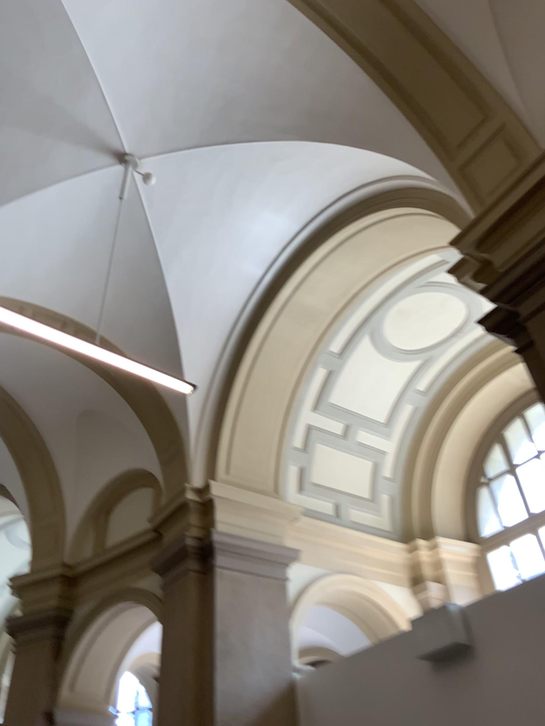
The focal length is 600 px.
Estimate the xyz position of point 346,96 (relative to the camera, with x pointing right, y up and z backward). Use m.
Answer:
(0.55, 2.02, -4.59)

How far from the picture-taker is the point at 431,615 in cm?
443

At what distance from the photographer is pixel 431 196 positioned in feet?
14.7

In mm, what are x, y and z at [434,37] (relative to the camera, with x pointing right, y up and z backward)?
(1090, 2202, -4086)

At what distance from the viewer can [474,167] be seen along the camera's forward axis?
3.98 m

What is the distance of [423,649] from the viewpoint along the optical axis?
428 cm

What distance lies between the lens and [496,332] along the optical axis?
3.69m

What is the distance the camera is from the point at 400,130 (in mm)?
4402

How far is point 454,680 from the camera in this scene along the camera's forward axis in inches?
161

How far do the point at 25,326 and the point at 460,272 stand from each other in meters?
2.76

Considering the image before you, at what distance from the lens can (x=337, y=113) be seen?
184 inches

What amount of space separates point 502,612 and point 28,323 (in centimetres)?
362

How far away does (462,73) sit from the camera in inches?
158

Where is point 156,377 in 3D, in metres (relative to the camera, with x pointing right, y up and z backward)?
(-0.81, -0.11, -4.16)
